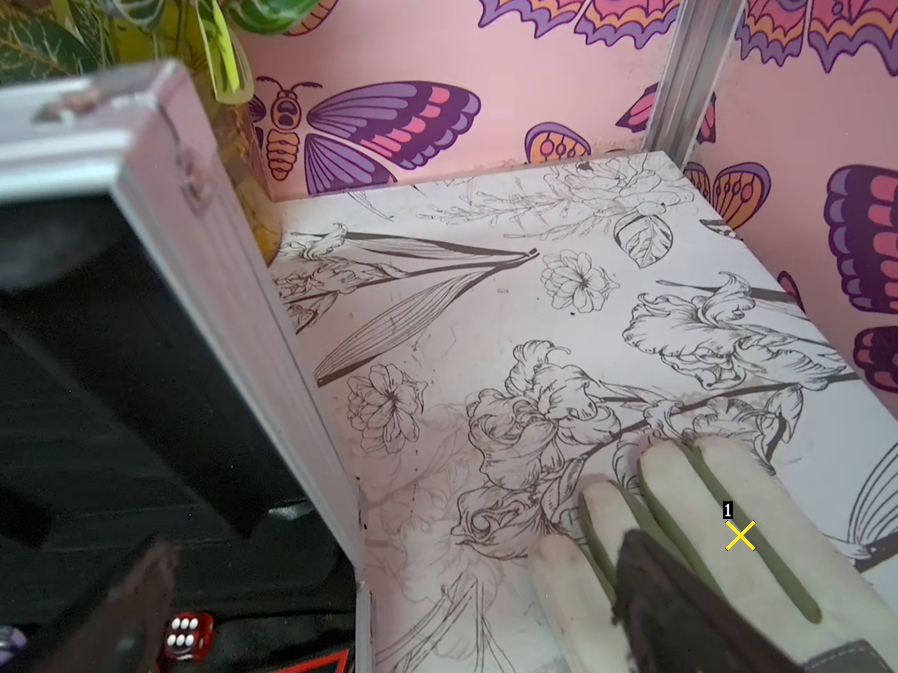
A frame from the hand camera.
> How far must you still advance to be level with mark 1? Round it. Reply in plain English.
Close to 4 in.
